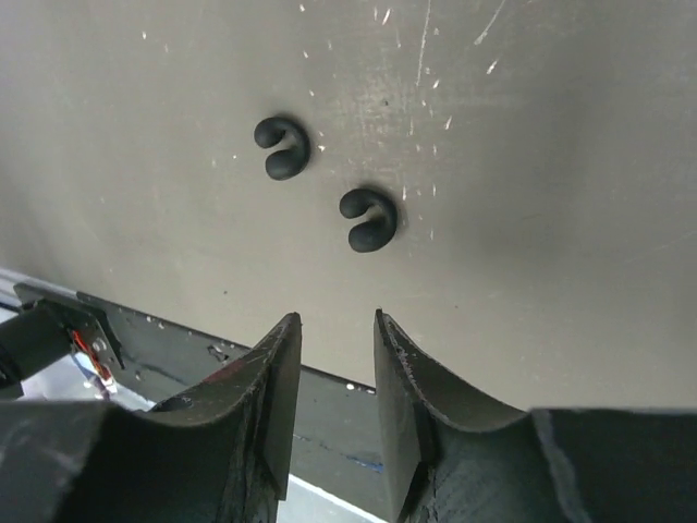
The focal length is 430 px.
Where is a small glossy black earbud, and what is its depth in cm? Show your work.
Location: (284, 163)
Endpoints: (273, 117), (295, 175)
Size in the image = √((295 - 273)² + (175 - 117)²) = 62 px
Physical size ≈ 2.6 cm
Depth = focal length × physical size / size in the image = 430 × 2.6 / 62 = 18.0 cm
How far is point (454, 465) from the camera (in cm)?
5.2
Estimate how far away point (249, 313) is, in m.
0.27
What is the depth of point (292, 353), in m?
0.12
